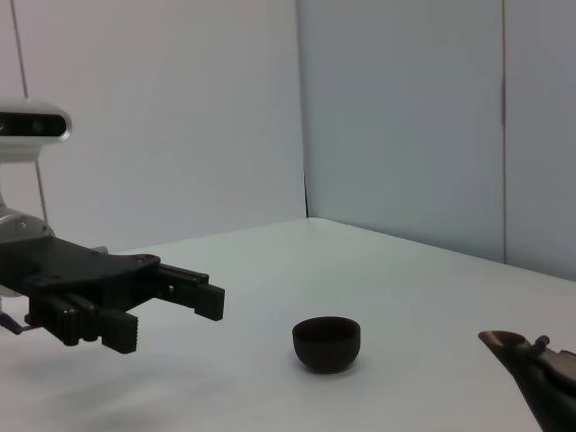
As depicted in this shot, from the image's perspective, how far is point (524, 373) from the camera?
230 millimetres

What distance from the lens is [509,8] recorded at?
0.646 meters

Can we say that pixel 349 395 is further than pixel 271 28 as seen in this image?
No

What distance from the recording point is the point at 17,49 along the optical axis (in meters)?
0.747

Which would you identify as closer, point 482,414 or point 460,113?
point 482,414

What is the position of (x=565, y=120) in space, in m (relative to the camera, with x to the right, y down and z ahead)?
(0.272, -0.094, 0.612)

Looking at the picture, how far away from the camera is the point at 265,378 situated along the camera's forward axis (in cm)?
44.5

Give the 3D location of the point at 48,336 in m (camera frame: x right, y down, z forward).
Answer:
(-0.214, 0.108, 0.553)

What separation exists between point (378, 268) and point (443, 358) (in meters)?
0.245

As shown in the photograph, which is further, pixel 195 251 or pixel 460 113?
pixel 195 251

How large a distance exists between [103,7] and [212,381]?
54.9cm

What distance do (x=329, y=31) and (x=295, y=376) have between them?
0.601 meters

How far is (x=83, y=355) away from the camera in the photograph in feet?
1.659

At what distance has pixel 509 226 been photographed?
692mm

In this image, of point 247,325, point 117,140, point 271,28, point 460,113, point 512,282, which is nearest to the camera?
point 247,325

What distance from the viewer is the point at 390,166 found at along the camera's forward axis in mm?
839

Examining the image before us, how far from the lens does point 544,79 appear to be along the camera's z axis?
0.625 meters

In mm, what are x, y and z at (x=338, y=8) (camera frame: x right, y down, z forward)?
(71, -292, 876)

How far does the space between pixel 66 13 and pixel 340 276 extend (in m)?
0.467

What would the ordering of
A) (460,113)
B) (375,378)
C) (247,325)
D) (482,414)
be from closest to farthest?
(482,414), (375,378), (247,325), (460,113)

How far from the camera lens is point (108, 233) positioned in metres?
0.842

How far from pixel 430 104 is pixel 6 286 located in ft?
1.777

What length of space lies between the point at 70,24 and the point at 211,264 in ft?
1.131
